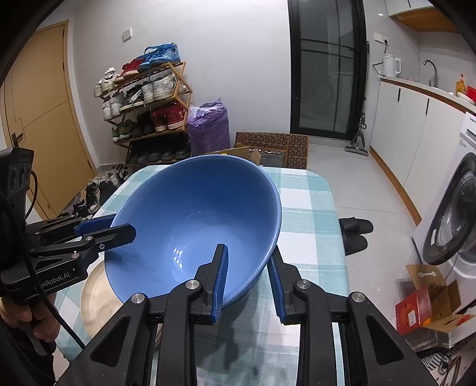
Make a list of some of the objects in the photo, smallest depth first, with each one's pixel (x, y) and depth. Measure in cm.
1. black slipper: [352, 244]; 79.0 cm
2. black slipper: [352, 226]; 85.1 cm
3. purple plastic bag: [208, 127]; 90.8 cm
4. red sneaker: [159, 117]; 93.0 cm
5. red sneaker: [175, 114]; 93.5 cm
6. wooden shoe rack: [184, 97]; 100.9 cm
7. brown patterned mat: [296, 146]; 113.6 cm

